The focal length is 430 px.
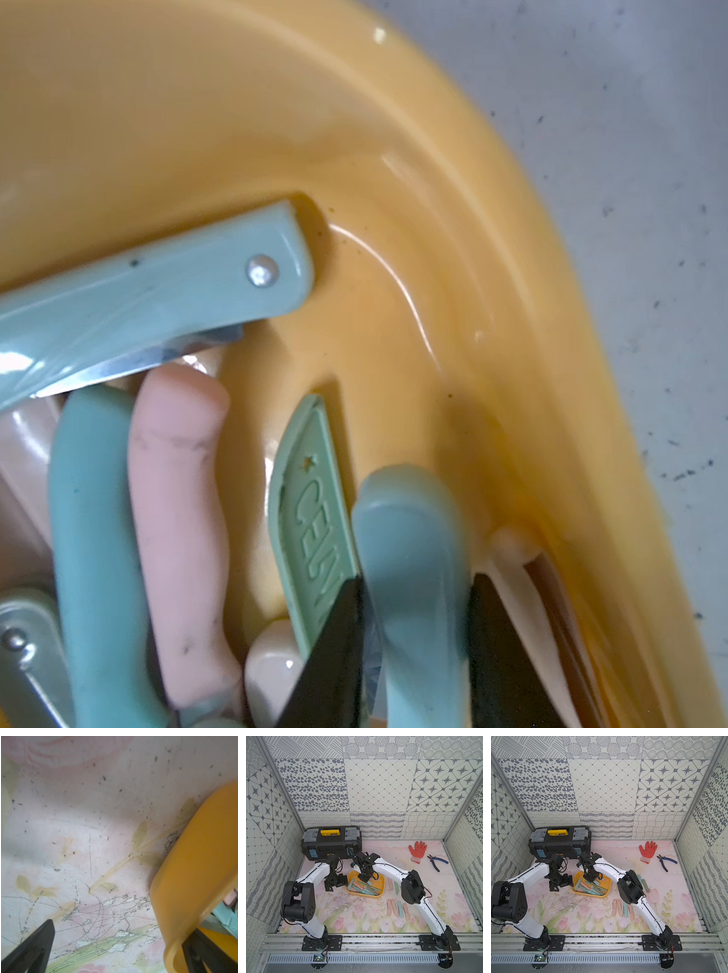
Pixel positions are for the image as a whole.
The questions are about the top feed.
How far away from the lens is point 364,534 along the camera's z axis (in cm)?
8.4

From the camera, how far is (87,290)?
3.81 inches

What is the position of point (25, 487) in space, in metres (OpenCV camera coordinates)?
(-0.081, 0.028, 0.113)

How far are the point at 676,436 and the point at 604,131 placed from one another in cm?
7.3

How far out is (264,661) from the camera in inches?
4.59

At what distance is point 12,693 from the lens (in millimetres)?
114

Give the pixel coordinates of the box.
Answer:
(399,154)

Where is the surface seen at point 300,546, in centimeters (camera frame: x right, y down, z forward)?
(-1.5, 4.3, 11.1)

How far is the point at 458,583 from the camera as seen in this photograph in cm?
8.3

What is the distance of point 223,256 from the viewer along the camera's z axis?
96mm

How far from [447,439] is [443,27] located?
0.088 metres

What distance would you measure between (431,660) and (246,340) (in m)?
0.079

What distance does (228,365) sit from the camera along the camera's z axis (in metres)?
0.110

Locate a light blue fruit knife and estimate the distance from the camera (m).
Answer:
(411, 513), 0.081 m

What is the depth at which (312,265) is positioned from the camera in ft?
0.318

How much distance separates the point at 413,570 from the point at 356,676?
0.77 inches

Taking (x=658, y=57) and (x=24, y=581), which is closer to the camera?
(x=658, y=57)

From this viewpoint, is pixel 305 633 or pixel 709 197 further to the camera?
pixel 305 633
